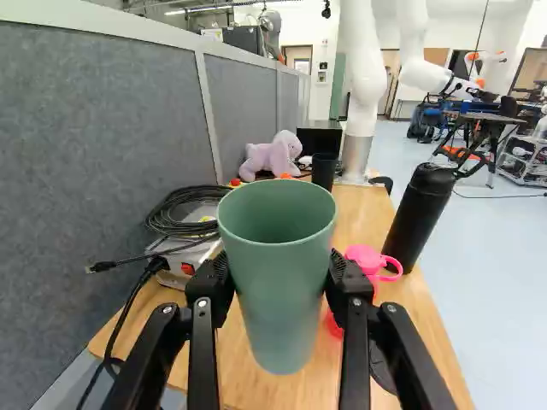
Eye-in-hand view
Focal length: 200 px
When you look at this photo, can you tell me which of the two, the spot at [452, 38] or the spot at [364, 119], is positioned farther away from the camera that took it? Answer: The spot at [452, 38]
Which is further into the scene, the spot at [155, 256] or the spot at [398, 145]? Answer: The spot at [398, 145]
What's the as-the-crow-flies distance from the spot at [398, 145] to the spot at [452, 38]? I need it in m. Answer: Approx. 3.39 m
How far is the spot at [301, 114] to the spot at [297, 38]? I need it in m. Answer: Approx. 4.31 m
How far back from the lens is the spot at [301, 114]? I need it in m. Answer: Approx. 1.98 m
